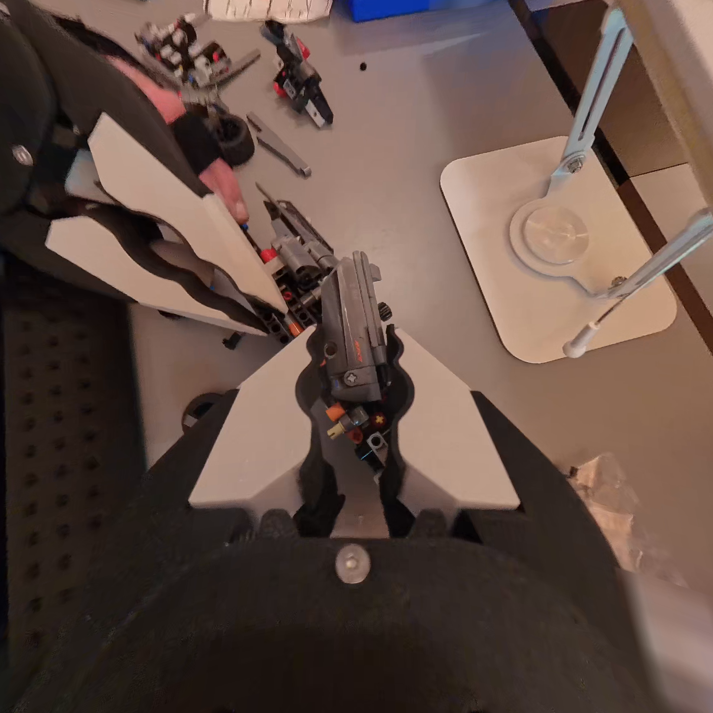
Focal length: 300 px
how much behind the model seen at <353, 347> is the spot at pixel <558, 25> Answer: That's about 226 millimetres.
